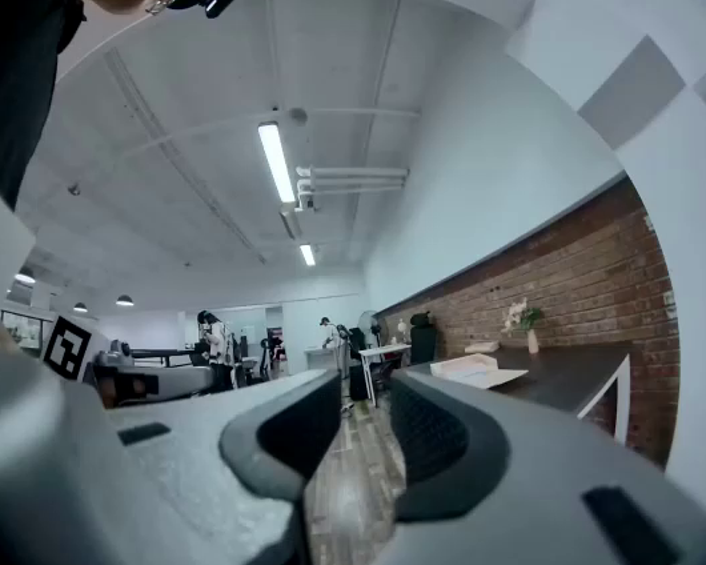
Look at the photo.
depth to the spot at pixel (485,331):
145 cm
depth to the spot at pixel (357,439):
176 cm
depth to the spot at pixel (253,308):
522 cm
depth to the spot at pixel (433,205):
178 cm
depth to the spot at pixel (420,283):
233 cm
